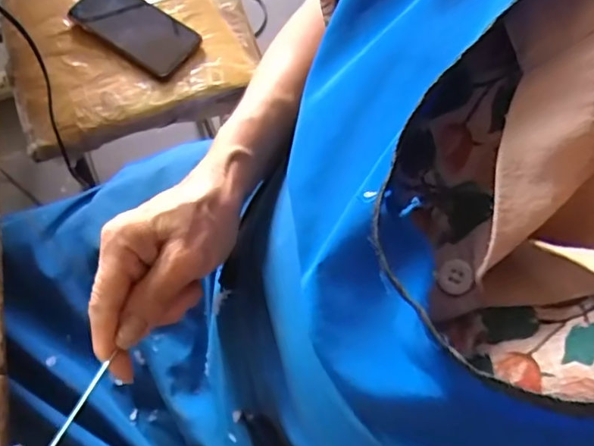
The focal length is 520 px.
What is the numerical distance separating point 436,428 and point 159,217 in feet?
0.526

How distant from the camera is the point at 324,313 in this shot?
0.696 feet

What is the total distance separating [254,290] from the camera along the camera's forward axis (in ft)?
1.055

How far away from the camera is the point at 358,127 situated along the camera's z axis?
224 mm

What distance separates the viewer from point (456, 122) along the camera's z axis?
19.9cm

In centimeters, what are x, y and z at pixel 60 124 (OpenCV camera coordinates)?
(-28.7, -12.0, 58.9)

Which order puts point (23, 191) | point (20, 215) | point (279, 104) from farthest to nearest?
1. point (23, 191)
2. point (20, 215)
3. point (279, 104)

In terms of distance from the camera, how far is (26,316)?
36.5cm

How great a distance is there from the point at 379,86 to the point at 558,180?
0.078m

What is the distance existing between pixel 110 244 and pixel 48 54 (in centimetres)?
47.5

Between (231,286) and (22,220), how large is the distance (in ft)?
0.673

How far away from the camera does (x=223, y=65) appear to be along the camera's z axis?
0.636 meters

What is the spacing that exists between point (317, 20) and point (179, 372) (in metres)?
0.265

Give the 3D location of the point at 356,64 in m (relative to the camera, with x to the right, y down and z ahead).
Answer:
(0.025, -0.070, 0.235)

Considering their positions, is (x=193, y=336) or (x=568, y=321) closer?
(x=568, y=321)

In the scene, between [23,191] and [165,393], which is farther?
[23,191]

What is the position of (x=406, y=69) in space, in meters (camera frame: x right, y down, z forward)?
(0.041, -0.060, 0.209)

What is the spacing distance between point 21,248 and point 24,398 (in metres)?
0.115

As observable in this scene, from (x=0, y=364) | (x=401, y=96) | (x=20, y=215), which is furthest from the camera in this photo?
(x=20, y=215)

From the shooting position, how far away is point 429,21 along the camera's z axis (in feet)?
0.672

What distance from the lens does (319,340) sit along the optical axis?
215 millimetres

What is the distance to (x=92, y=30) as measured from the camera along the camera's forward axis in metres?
0.622

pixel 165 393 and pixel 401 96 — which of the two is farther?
pixel 165 393
